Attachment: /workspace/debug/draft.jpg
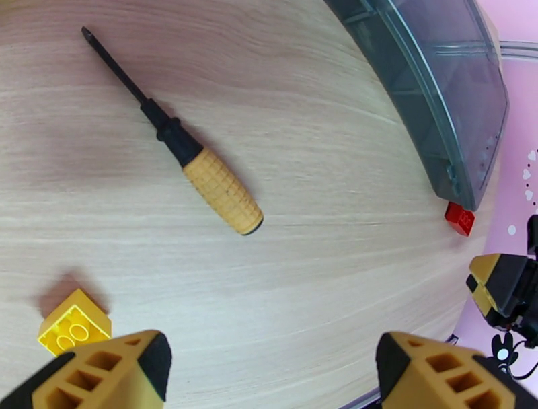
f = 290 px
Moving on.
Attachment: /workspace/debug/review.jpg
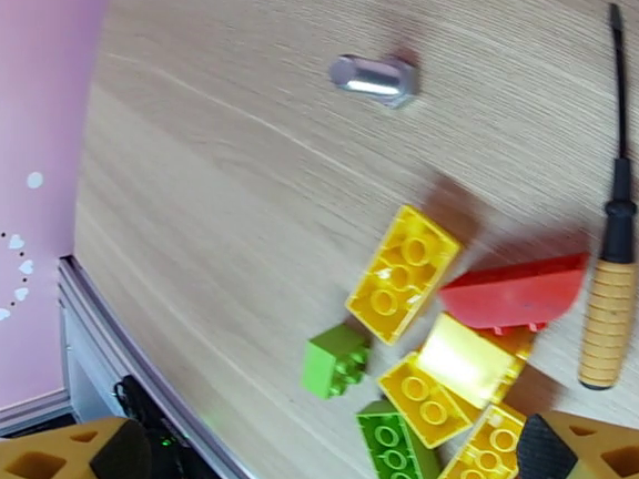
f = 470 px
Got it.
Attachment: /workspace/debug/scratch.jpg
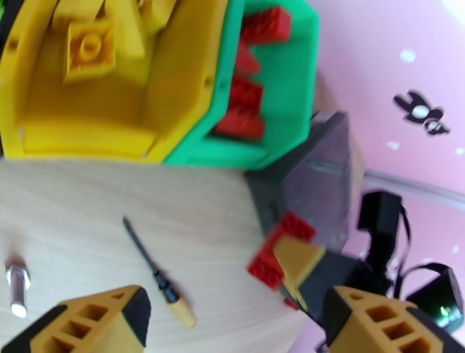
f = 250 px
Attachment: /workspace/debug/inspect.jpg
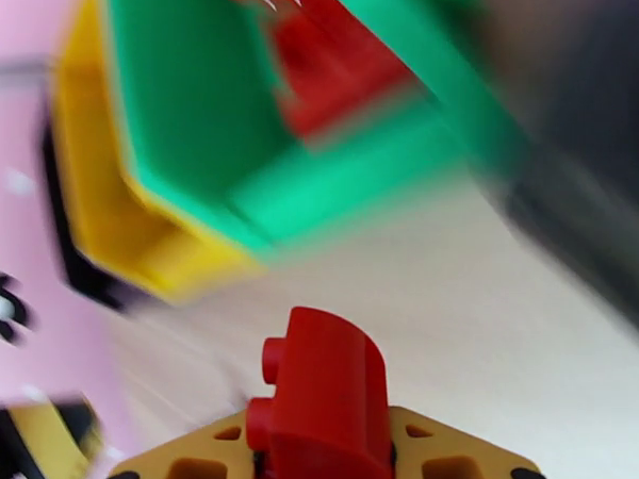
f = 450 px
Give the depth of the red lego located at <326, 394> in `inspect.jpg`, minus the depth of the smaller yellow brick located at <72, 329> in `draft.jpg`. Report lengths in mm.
-61 millimeters

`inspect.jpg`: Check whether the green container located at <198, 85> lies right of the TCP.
no

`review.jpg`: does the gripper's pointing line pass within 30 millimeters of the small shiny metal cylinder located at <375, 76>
no

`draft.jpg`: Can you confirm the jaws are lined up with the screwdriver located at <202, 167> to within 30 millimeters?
no

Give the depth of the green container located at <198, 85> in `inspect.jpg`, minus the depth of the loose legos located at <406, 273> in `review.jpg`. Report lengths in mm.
-36 millimeters

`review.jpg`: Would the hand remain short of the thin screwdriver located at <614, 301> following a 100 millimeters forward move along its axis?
no

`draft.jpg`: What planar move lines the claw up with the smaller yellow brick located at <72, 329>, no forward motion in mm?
121 millimeters left; 36 millimeters down

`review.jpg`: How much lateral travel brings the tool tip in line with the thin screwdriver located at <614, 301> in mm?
111 millimeters right

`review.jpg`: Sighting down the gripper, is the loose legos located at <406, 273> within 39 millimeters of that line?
no

